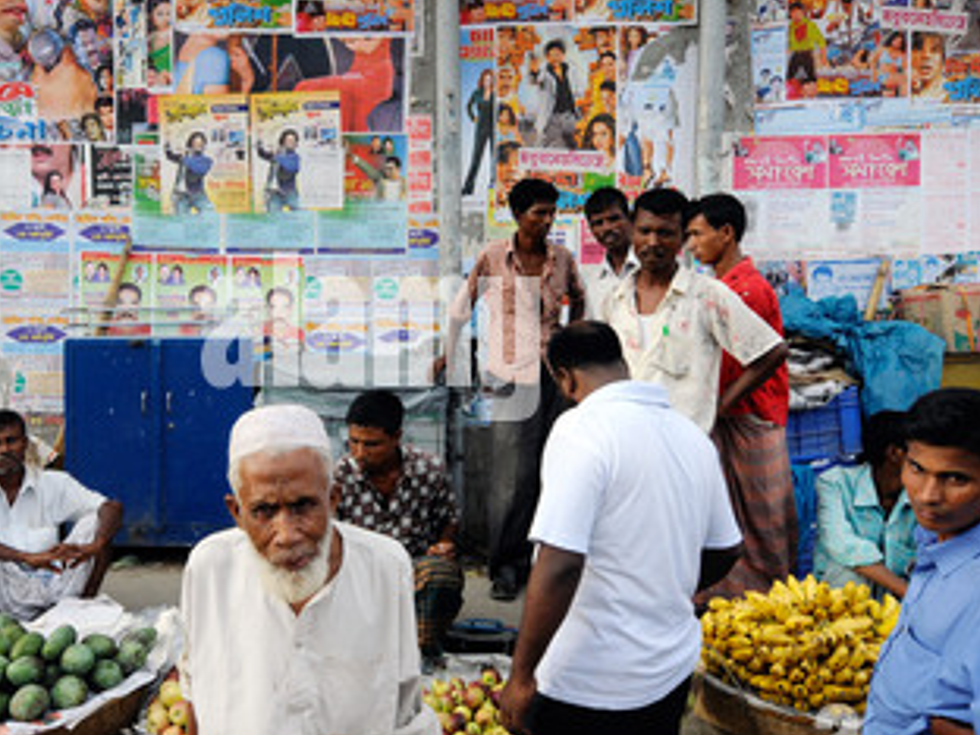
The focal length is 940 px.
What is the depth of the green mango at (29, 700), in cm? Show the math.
Edges: (9, 702), (50, 702)
Real span ≈ 12.6 cm
Span in pixels = 50 - 9 = 41 px
Depth = focal length * real span / span in pixels = 940 * 12.6 / 41 = 288.9 cm
